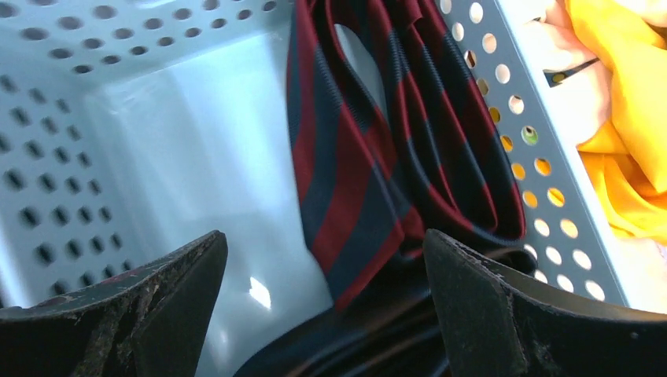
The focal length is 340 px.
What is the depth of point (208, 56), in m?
0.196
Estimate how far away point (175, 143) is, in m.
0.194
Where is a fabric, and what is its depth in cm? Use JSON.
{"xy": [403, 173], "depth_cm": 18.8}
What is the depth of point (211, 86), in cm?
19.5
